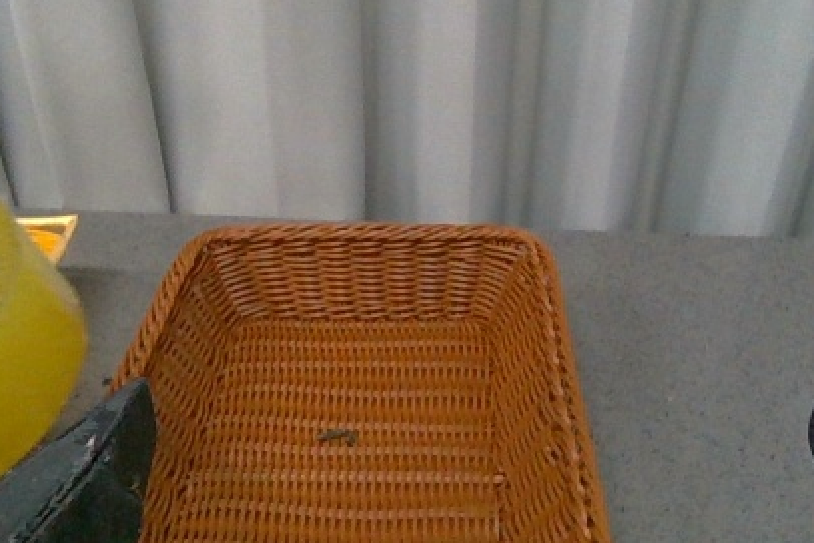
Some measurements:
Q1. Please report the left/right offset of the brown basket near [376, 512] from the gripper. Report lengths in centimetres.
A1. left by 2.2 centimetres

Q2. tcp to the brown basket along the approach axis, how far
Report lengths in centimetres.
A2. 20.3 centimetres

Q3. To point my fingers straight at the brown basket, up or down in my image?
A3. down

